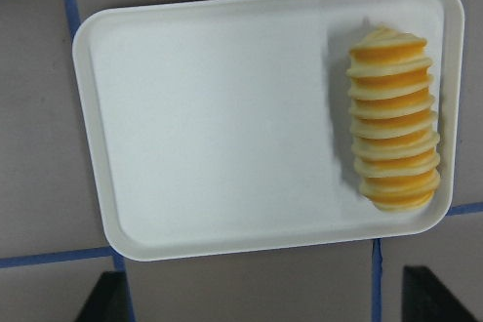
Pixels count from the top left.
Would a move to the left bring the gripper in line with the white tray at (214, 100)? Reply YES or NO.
YES.
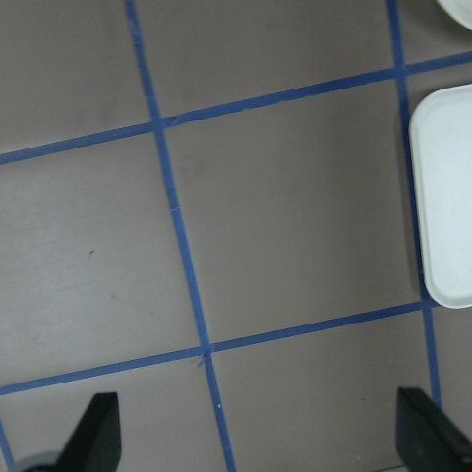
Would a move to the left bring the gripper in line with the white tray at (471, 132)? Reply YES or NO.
NO.
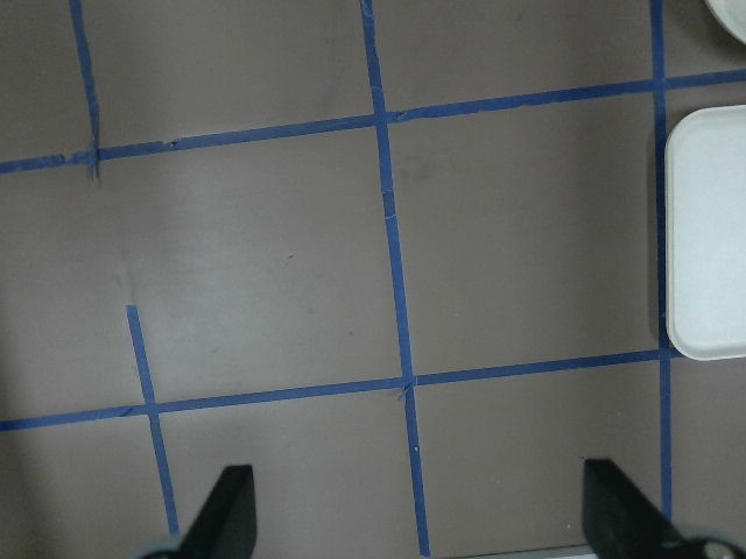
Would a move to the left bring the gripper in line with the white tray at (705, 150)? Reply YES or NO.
NO.
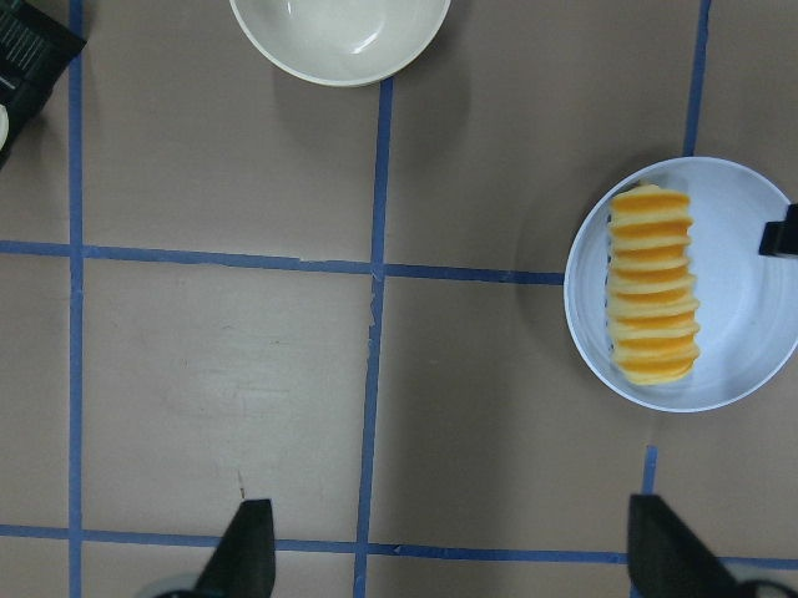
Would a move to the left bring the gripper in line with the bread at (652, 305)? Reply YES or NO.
NO.
